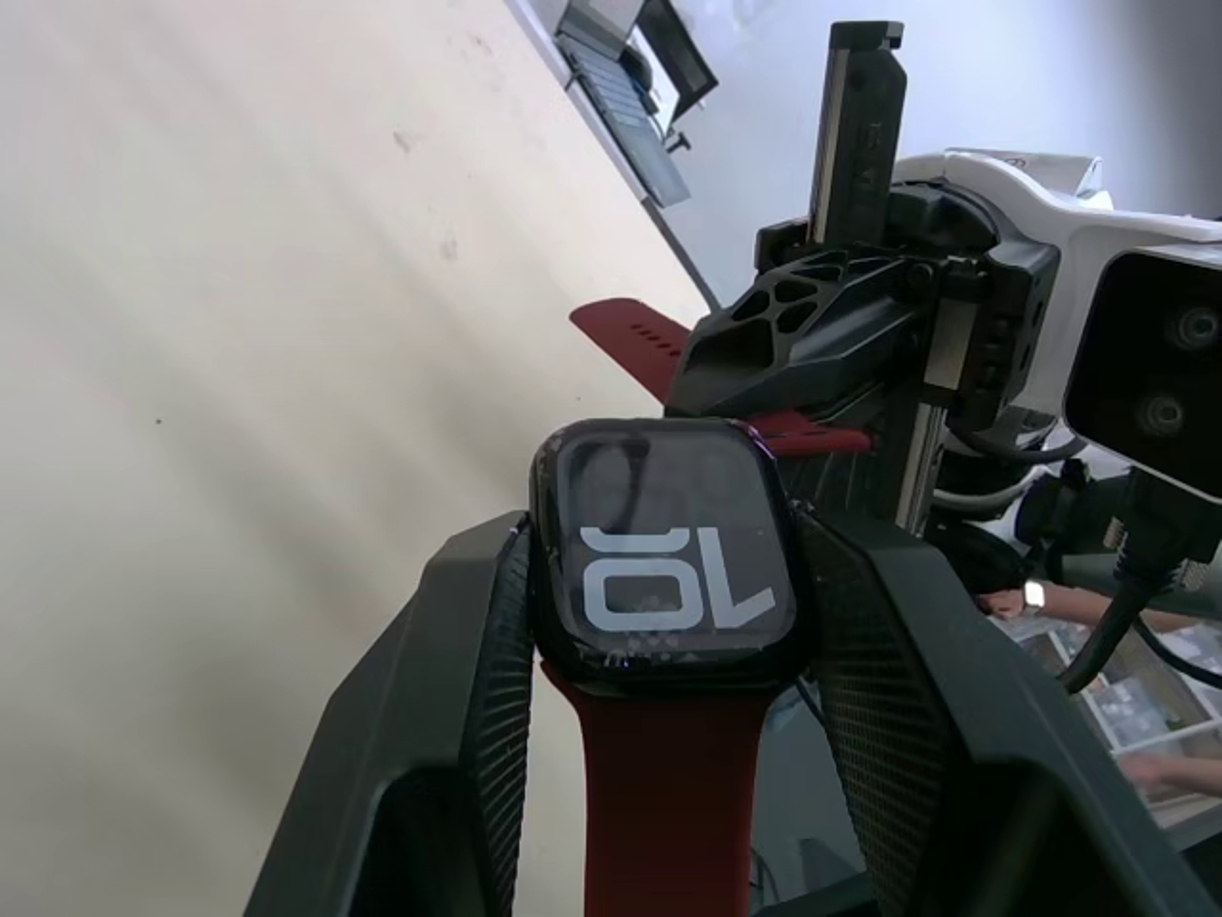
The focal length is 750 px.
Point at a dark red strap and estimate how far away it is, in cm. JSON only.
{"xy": [646, 342], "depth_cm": 14.4}
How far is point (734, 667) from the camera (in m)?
0.082
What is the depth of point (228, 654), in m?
0.135
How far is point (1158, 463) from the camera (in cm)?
14.2
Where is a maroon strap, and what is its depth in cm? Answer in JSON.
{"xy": [669, 763], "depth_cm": 8.6}
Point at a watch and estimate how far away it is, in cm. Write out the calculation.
Location: (673, 593)
Edges: (545, 667), (802, 667)
Size in pixels = 802 - 545 = 257 px
Actual size ≈ 2.9 cm
Distance from the camera = focal length × actual size / size in pixels = 750 × 2.9 / 257 = 8.5 cm
